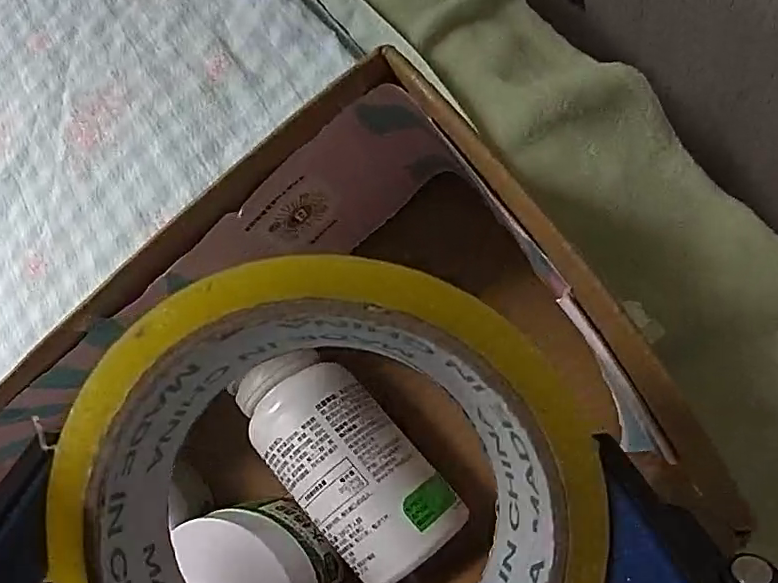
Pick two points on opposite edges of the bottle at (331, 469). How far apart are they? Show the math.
True span ~ 4.7 cm
Endpoints: (296, 501), (390, 419)
Span in pixels = sqrt((390 - 296)**2 + (501 - 419)**2) = 125 px
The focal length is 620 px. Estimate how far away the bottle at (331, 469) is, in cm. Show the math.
Depth = focal length * true span / span in pixels = 620 * 4.7 / 125 = 23.3 cm
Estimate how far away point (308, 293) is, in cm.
10.0
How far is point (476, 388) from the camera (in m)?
0.10
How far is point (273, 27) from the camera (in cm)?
30.7
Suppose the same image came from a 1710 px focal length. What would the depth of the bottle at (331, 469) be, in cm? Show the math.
Depth = focal length * true span / span in pixels = 1710 * 4.7 / 125 = 64.3 cm
